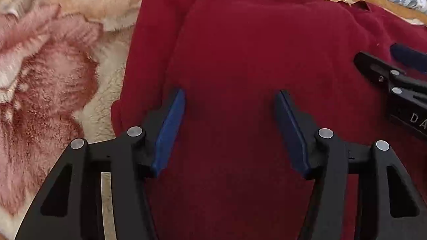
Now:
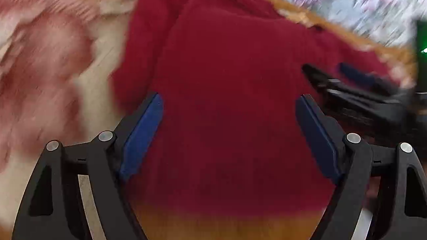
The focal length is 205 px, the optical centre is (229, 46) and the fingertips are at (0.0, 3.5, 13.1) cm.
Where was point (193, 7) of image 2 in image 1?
[204, 3]
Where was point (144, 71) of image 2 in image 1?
[153, 83]
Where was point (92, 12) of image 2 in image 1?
[95, 32]
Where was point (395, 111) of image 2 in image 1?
out of view
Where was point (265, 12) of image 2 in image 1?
out of view
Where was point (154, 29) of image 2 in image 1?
[161, 38]
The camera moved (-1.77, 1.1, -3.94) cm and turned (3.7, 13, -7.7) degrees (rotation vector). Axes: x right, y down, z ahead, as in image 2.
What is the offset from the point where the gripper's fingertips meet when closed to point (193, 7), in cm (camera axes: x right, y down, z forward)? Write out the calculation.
Same point in image 1: (204, 3)
Lens distortion: small
With the camera's turn undone = (204, 3) rotated by (-3.7, -13, 7.7) degrees = (161, 9)
Disparity in x = 161 - 193 = -32 px
Pixels from centre = 161 - 229 = -68 px
Depth = (focal length × move right - pixels from centre × move ahead) / disparity = (205 × (-1.77) - (-68) × (-3.94)) / (-32) = (-362.85 - 267.92) / (-32) = -630.77 / (-32) = 19.7 cm
Right of the camera = (x - centre x) × depth / focal length = (193 - 229) × 19.7 / 205 = -3.5 cm
Down from the camera = (y - centre y) × depth / focal length = (7 - 46) × 19.7 / 205 = -3.7 cm
From the fingertips = (right, down, depth) - fingertips = (-3.5, -3.7, 19.7) - (0.0, 3.5, 13.1) = (-3.5, -7.2, 6.6) cm
Between the fingers? no
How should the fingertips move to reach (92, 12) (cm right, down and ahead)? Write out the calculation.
Same point in image 1: (95, 32)
Lens distortion: significant, but it mostly cancels in the depth
With the camera's turn undone = (95, 32) rotated by (-3.7, -13, 7.7) degrees = (20, 19)
Disparity in x = 20 - 92 = -72 px
Pixels from centre = 20 - 229 = -209 px
Depth = (focal length × move right - pixels from centre × move ahead) / disparity = (205 × (-1.77) - (-209) × (-3.94)) / (-72) = (-362.85 - 823.46) / (-72) = -1186.31 / (-72) = 16.5 cm
Right of the camera ≈ -13.4 cm
Down from the camera ≈ -3.3 cm
From the fingertips = (right, down, depth) - fingertips = (-13.4, -3.3, 16.5) - (0.0, 3.5, 13.1) = (-13.4, -6.8, 3.4) cm
Between the fingers? no
